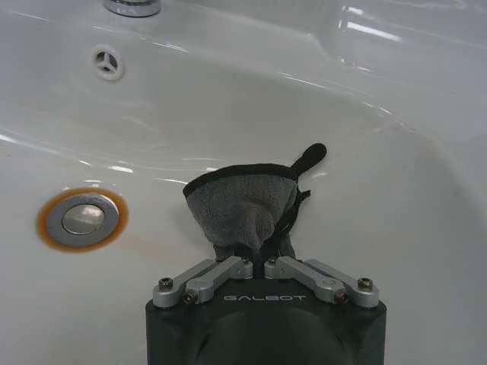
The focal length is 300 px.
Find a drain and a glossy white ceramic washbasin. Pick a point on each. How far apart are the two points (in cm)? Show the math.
Drain: pixel (82, 218), depth ~ 25.8 cm
Glossy white ceramic washbasin: pixel (365, 92), depth ~ 24.8 cm
Gap in the image plane ~ 26.5 cm
Depth gap = 25.8 - 24.8 = 1.0 cm
Straight-line distance = sqrt(gap in the image plane**2 + depth gap**2) = sqrt(26.5**2 + 1.0**2) = 26.5 cm
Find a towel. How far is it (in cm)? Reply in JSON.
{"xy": [240, 204], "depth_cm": 20.7}
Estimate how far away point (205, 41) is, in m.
0.248
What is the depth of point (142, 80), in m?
0.253
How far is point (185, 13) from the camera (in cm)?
27.0
